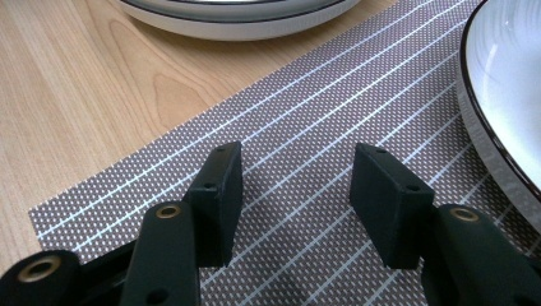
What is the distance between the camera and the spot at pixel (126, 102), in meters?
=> 0.134 meters
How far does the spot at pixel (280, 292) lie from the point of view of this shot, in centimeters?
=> 9.2 centimeters
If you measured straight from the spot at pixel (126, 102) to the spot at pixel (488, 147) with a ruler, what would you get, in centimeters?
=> 14.9 centimeters
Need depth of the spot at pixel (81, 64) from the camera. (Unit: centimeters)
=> 14.8 centimeters
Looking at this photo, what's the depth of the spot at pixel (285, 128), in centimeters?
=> 12.6 centimeters
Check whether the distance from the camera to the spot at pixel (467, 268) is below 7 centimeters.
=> Yes
